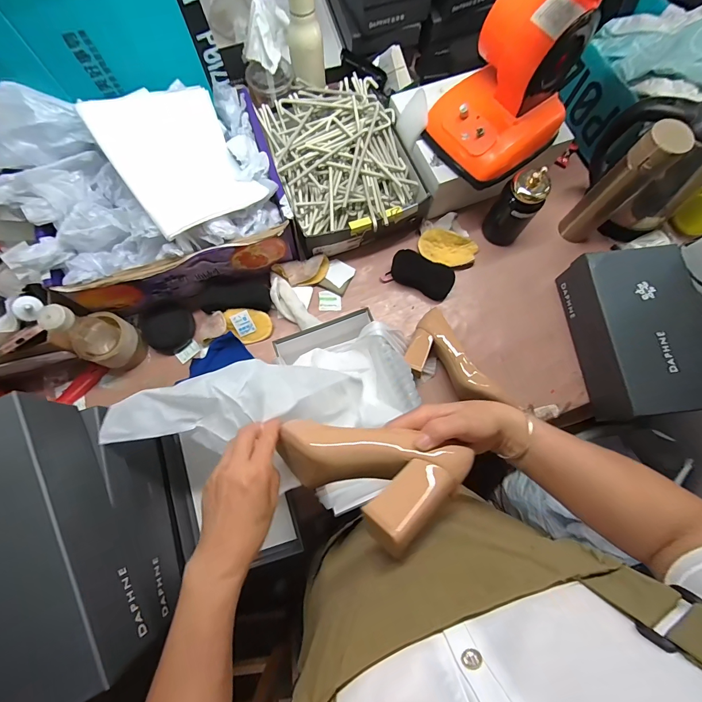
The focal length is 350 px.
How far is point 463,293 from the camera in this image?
28.75 inches

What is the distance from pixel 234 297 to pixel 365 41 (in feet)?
2.070

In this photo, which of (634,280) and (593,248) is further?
(593,248)

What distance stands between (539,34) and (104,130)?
2.137 ft

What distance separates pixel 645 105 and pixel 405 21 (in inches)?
19.97

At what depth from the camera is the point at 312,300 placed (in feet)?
2.334

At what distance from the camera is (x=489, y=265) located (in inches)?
29.38

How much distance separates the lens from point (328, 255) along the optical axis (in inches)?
28.21

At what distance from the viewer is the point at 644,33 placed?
69.9cm

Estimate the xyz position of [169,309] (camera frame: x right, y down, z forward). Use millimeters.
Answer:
(-352, -79, 683)

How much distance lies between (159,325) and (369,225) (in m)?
0.441

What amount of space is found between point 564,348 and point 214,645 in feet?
2.367

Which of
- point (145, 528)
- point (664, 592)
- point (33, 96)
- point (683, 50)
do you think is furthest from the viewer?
point (683, 50)

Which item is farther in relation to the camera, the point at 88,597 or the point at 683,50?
the point at 683,50

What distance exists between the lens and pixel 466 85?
0.631 meters

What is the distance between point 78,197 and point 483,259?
0.739 metres

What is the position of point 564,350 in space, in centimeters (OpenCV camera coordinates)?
(41.9, 0.0, 70.1)

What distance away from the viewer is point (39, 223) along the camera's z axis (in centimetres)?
56.1

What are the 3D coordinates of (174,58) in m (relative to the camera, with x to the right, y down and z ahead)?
(-0.281, -0.465, 0.573)

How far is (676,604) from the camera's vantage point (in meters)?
0.203

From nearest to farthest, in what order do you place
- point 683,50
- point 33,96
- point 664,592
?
1. point 664,592
2. point 33,96
3. point 683,50

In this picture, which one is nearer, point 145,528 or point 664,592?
point 664,592

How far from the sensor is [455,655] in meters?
0.211
